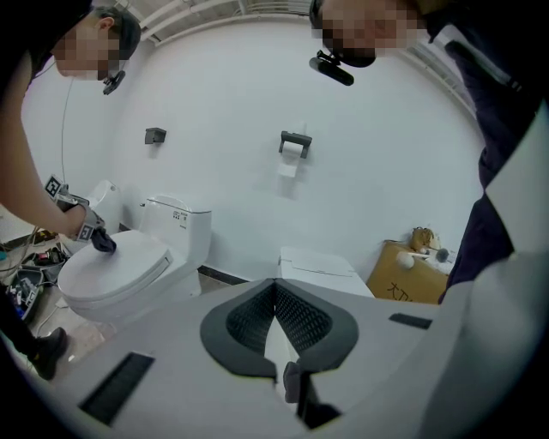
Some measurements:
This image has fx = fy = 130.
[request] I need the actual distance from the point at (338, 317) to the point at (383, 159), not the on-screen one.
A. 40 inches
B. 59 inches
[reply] A.
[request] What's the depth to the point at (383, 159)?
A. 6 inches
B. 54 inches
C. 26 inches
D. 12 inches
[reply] C.
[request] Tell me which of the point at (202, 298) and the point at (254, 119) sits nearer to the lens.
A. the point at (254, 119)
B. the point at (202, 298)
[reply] B.
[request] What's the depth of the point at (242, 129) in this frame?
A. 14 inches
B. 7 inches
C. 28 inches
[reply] C.
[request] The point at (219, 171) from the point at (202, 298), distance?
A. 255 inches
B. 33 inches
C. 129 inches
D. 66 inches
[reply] B.
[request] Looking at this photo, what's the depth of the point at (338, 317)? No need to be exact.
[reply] 2 inches
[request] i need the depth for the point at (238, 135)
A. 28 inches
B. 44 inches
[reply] A.
